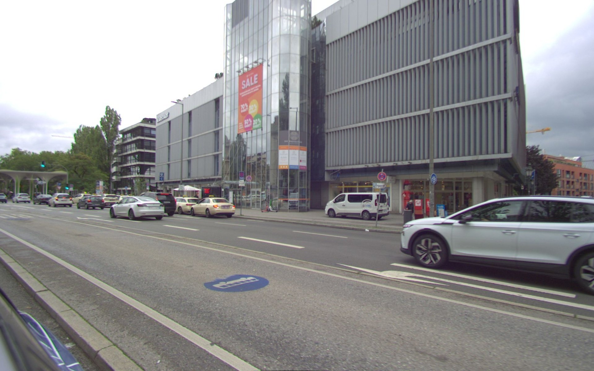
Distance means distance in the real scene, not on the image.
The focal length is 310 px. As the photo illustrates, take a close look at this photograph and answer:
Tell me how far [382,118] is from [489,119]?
8386 mm

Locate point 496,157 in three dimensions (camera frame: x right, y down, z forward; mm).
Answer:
(13953, -1778, 21133)

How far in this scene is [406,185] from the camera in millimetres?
28259

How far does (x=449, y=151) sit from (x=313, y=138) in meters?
15.1

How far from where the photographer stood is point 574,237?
5.14 metres

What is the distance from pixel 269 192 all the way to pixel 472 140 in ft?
59.1

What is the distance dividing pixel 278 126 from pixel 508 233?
85.8 ft

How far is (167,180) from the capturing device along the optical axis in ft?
226

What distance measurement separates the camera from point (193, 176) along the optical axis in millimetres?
58681

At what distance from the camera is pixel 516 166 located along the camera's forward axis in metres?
26.8

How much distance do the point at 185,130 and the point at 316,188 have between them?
36.5 metres

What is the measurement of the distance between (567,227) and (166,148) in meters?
73.3

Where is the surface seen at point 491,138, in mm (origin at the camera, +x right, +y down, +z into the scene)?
(13958, -3140, 21623)

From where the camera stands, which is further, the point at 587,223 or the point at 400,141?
the point at 400,141

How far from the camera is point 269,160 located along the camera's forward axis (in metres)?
32.0

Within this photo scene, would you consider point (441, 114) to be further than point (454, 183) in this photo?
No

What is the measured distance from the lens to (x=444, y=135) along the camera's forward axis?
24494 millimetres

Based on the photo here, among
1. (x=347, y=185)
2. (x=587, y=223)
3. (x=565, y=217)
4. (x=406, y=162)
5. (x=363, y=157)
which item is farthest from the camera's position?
(x=347, y=185)

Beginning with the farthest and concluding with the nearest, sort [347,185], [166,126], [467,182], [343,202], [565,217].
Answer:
1. [166,126]
2. [347,185]
3. [467,182]
4. [343,202]
5. [565,217]

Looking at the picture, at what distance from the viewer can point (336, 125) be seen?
32102 mm

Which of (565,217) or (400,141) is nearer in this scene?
(565,217)

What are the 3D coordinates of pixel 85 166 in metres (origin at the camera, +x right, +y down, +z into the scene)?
(-40.98, -3.54, 61.05)

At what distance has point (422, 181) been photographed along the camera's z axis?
3330 cm
